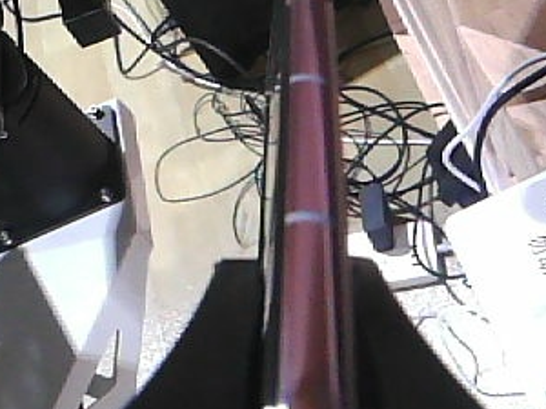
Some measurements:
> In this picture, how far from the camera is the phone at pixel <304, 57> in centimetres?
The phone at pixel <304, 57> sits about 12.4 centimetres away.
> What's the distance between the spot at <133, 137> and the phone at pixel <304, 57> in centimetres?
Around 48.4 centimetres.
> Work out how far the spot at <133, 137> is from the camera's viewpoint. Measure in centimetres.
Depth: 59.8 centimetres.
